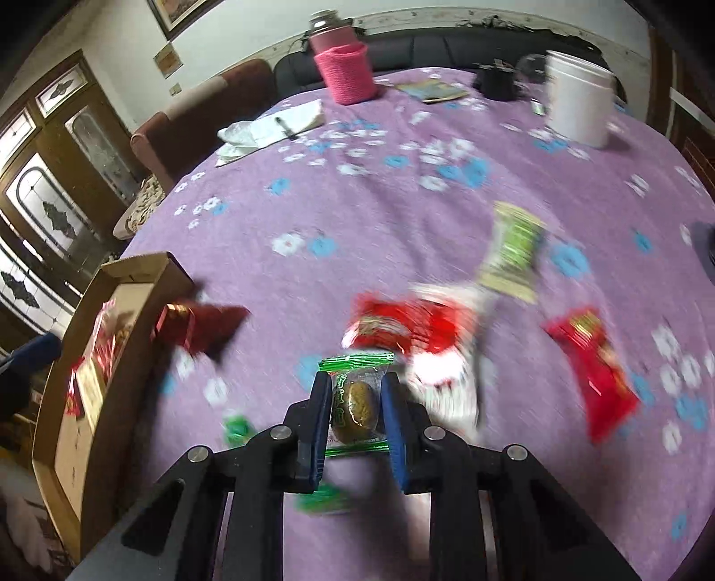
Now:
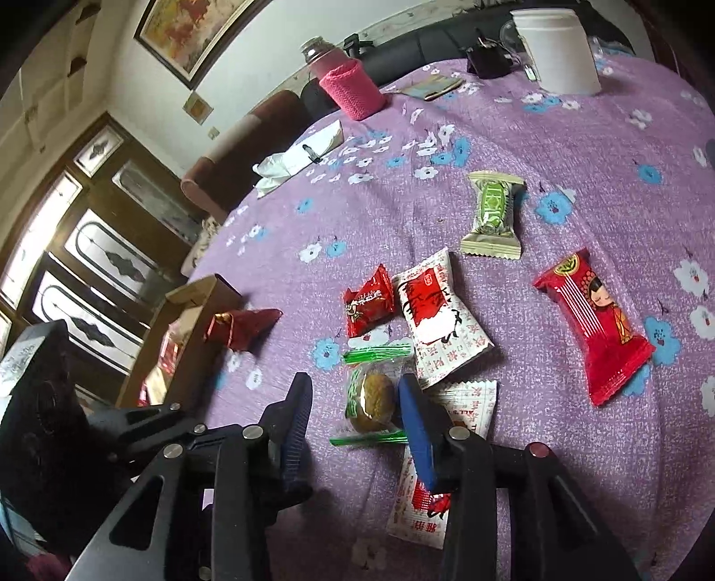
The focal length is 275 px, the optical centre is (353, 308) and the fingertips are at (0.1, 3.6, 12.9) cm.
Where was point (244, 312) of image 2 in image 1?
[203, 306]
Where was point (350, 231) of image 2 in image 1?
[341, 229]
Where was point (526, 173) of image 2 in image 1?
[544, 216]
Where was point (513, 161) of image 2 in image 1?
[533, 200]
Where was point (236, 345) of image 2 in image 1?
[193, 347]
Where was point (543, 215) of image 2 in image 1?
[559, 264]
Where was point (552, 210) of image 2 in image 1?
[567, 261]
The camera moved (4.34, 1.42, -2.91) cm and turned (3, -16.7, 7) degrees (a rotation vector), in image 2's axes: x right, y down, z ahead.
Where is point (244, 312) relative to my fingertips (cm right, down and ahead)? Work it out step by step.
In image 1: (203, 306)
Lens distortion: too large to triangulate
Estimated depth ~ 21.0 cm
Right of the camera ~ -8.8 cm
Down from the camera ~ 0.3 cm
Offset = (right, down, depth) - fingertips = (-8.8, 0.3, 21.0) - (0.1, 3.6, 12.9) = (-8.9, -3.3, 8.1) cm
Would closing now pinch that exact spot? no
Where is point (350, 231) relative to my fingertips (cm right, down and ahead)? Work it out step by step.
In image 1: (341, 229)
Lens distortion: small
Corrected for the turn = (341, 229) rotated by (-3, 16.7, -7) degrees = (413, 240)
Parallax in x = 413 - 350 = 63 px
Pixels from centre = 413 - 353 = 60 px
Depth = (focal length * move right - pixels from centre * move ahead) / parallax = (275 * 4.34 - 60 * (-2.91)) / 63 = (1193.5 - (-174.6)) / 63 = 1368.1 / 63 = 21.7 cm
Right of the camera ~ -0.3 cm
Down from the camera ~ -6.2 cm
Offset = (right, down, depth) - fingertips = (-0.3, -6.2, 21.7) - (0.1, 3.6, 12.9) = (-0.4, -9.8, 8.8) cm
Would closing now pinch that exact spot? no
